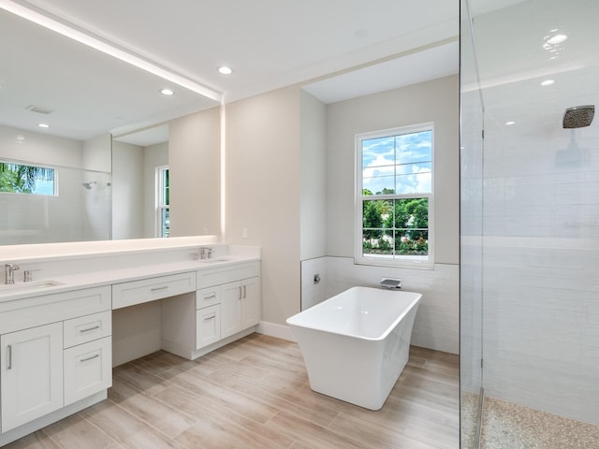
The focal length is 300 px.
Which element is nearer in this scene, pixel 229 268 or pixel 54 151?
pixel 54 151

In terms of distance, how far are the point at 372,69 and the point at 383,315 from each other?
232cm

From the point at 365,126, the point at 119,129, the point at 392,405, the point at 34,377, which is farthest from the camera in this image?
the point at 365,126

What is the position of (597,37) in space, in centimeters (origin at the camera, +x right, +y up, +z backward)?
(183, 115, -187)

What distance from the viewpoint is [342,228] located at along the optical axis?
3.58 meters

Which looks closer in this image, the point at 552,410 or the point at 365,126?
the point at 552,410

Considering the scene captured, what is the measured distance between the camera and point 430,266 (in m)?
3.04

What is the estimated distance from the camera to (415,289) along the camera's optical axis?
10.1ft

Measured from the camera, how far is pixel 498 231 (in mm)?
2217

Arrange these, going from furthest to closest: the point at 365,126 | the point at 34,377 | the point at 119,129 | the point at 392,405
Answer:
the point at 365,126, the point at 119,129, the point at 392,405, the point at 34,377

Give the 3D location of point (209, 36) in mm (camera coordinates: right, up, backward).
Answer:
(-752, 1562, -2531)

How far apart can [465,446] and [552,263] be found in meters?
1.34

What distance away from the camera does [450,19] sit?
2373 mm

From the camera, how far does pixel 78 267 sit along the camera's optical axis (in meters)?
2.36

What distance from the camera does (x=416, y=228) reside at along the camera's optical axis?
10.5ft

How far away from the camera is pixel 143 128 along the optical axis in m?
2.97

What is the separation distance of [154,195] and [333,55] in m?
2.22

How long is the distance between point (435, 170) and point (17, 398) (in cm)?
355

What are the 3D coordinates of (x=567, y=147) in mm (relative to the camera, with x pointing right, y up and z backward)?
(1714, 494, -1944)

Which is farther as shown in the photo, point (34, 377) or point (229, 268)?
point (229, 268)

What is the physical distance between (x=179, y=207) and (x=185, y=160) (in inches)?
21.1

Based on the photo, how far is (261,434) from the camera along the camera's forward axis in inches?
70.8

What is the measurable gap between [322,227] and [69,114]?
2591mm
